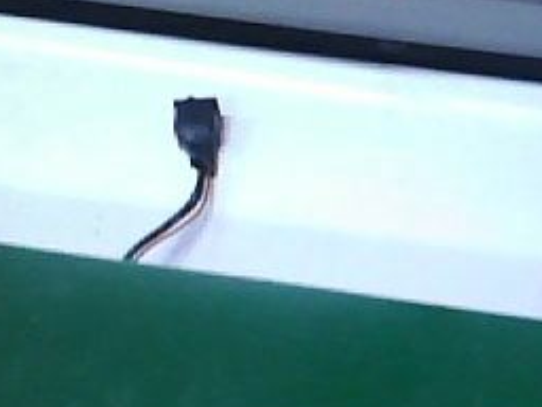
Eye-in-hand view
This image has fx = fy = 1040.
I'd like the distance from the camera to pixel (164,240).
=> ~47.4 cm.
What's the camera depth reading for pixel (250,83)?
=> ~52.8 cm.
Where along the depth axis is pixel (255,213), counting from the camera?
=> ~47.8 cm.
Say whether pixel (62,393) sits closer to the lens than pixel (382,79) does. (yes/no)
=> Yes.
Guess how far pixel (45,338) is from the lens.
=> ~36.9 cm.
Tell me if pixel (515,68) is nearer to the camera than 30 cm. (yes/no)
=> No.
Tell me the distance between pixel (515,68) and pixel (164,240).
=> ~19.6 cm.
